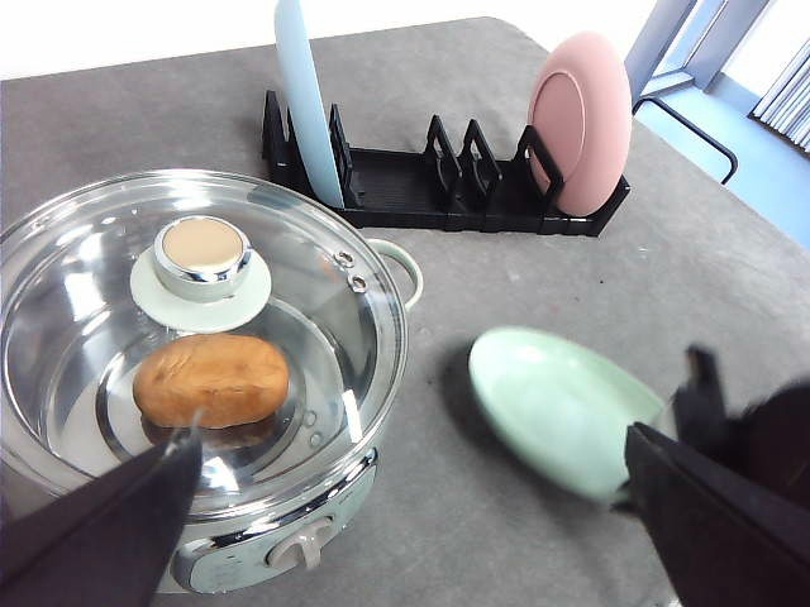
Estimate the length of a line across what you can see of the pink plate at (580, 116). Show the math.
Physical size ~ 19.4 cm
Edges: (579, 33), (579, 215)
Size in the image = 215 - 33 = 182 px
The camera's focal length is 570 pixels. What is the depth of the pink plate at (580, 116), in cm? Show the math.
Distance from the camera = focal length * physical size / size in the image = 570 * 19.4 / 182 = 60.8 cm
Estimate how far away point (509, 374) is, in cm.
54.7
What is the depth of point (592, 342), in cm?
61.3
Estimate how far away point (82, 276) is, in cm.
37.0
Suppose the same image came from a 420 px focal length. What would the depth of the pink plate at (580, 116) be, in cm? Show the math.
Distance from the camera = focal length * physical size / size in the image = 420 * 19.4 / 182 = 44.8 cm
